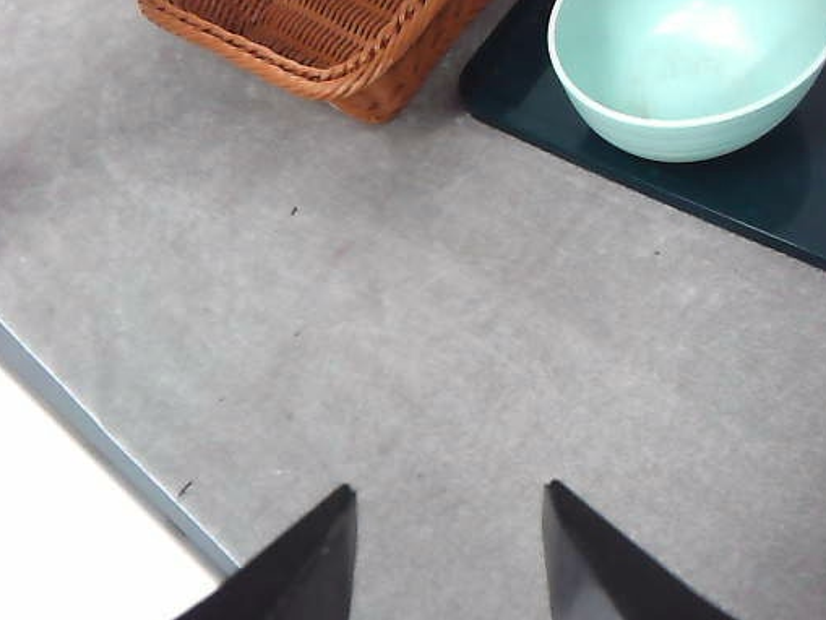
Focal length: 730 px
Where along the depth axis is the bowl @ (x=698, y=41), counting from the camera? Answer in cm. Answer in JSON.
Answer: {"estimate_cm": 36.6}
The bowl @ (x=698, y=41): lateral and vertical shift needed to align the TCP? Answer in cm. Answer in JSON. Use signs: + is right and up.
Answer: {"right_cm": 12.5, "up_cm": 7.5}
